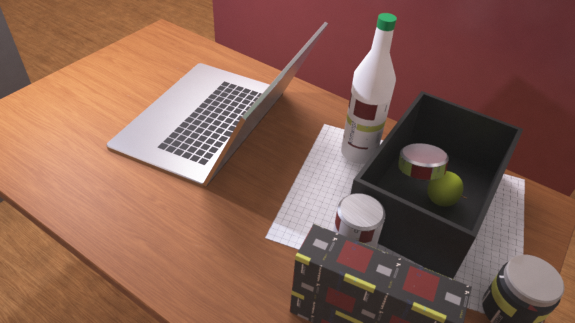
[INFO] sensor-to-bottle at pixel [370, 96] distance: 83 centimeters
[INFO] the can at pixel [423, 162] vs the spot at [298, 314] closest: the spot at [298, 314]
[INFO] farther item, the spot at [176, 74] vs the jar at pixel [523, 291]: the spot at [176, 74]
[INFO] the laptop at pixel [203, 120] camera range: 101 centimeters
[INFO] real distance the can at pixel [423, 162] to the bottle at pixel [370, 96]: 15 centimeters
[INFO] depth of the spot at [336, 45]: 132 centimeters
